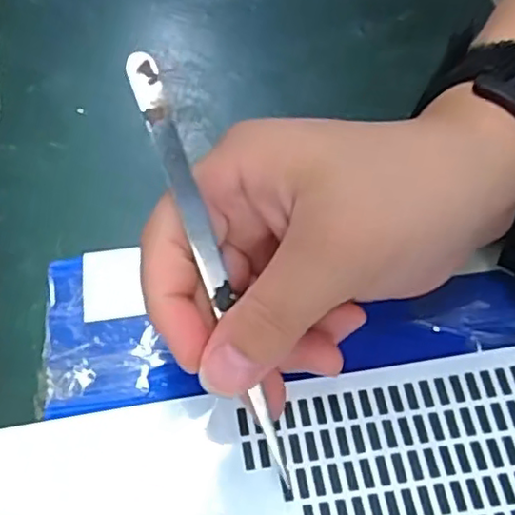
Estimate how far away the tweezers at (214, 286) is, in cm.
19.1
